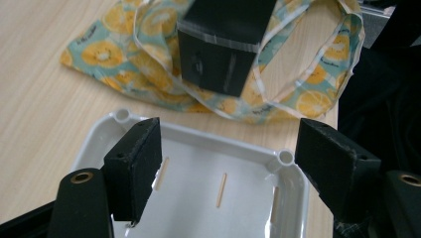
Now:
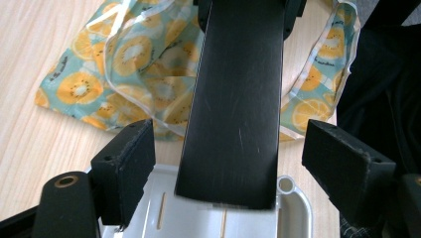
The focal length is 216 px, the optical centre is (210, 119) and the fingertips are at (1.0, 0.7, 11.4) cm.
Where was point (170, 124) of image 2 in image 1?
[186, 87]
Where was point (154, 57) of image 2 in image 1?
[177, 28]
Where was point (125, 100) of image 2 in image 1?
[147, 59]
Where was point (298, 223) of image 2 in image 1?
[294, 194]
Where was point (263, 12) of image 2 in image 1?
out of view
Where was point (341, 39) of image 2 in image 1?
[346, 44]
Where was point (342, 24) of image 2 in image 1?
[347, 32]
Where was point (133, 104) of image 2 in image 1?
[154, 62]
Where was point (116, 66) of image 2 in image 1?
[144, 29]
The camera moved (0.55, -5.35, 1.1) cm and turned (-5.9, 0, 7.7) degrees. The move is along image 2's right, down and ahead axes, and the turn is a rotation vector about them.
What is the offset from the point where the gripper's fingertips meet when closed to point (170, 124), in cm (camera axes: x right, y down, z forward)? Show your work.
Match in image 1: (186, 87)
Lens distortion: small
Corrected for the turn = (186, 87) rotated by (5.9, 0, -7.7) degrees = (180, 68)
Parallax in y = 68 - 124 = -56 px
Pixels from centre = 68 - 119 = -51 px
Depth = (focal length * move down - pixels from centre * move ahead) / parallax = (216 * (-5.35) - (-51) * 1.1) / (-56) = (-1155.6 - (-56.1)) / (-56) = -1099.5 / (-56) = 19.6 cm
Right of the camera = (x - centre x) * depth / focal length = (170 - 210) * 19.6 / 216 = -3.6 cm
Down from the camera = (y - centre y) * depth / focal length = (124 - 119) * 19.6 / 216 = 0.5 cm
Offset = (right, down, depth) - fingertips = (-3.6, 0.5, 19.6) - (1.0, 0.7, 11.4) = (-4.6, -0.2, 8.2) cm
Is that point where the fingertips would close? no
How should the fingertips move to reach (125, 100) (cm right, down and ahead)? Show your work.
Match in image 1: (147, 59)
Lens distortion: small
Corrected for the turn = (147, 59) rotated by (5.9, 0, -7.7) degrees = (136, 44)
Parallax in y = 44 - 100 = -56 px
Pixels from centre = 44 - 119 = -75 px
Depth = (focal length * move down - pixels from centre * move ahead) / parallax = (216 * (-5.35) - (-75) * 1.1) / (-56) = (-1155.6 - (-82.5)) / (-56) = -1073.1 / (-56) = 19.2 cm
Right of the camera = (x - centre x) * depth / focal length = (125 - 210) * 19.2 / 216 = -7.6 cm
Down from the camera = (y - centre y) * depth / focal length = (100 - 119) * 19.2 / 216 = -1.7 cm
Offset = (right, down, depth) - fingertips = (-7.6, -1.7, 19.2) - (1.0, 0.7, 11.4) = (-8.6, -2.4, 7.8) cm
Is that point where the fingertips would close? no
